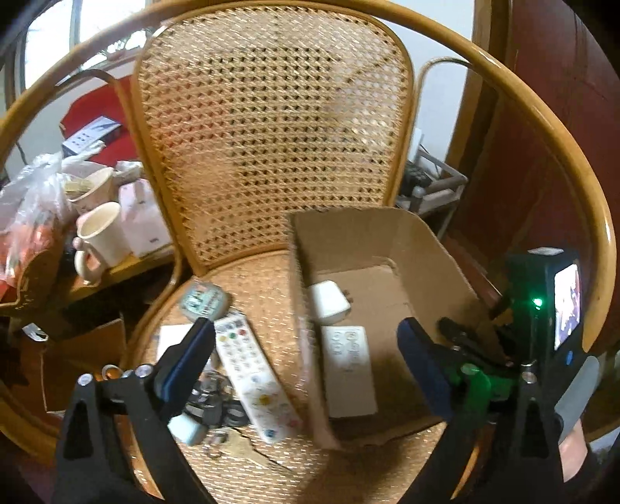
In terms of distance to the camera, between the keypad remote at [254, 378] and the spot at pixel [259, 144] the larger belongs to the spot at pixel [259, 144].
